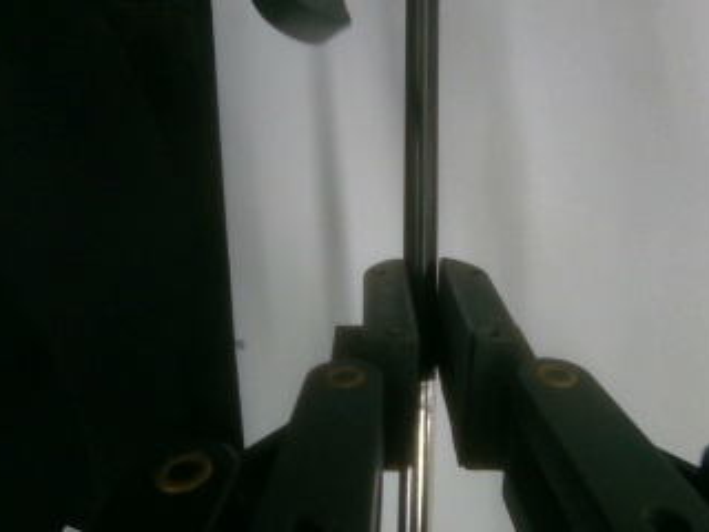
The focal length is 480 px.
Q1. Guess how far point <687, 56> is from the lens. Report lengths in m. Format: JSON
A1. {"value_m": 0.188}

Q2. Guess how far point <94, 207> is from the lens. Report lengths in m. Format: JSON
A2. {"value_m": 0.185}

Q3. Guess how far point <526, 269> is from the lens. Report lengths in m. Format: JSON
A3. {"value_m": 0.181}

Q4. Guess how far point <348, 377> is from the lens. Report lengths in m. Format: JSON
A4. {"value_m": 0.066}

Q5. Guess how far point <661, 326> is from the lens. Report lengths in m. Format: JSON
A5. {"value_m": 0.178}

Q6. Guess how far point <492, 402> is from the lens. Report lengths in m. Format: JSON
A6. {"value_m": 0.071}

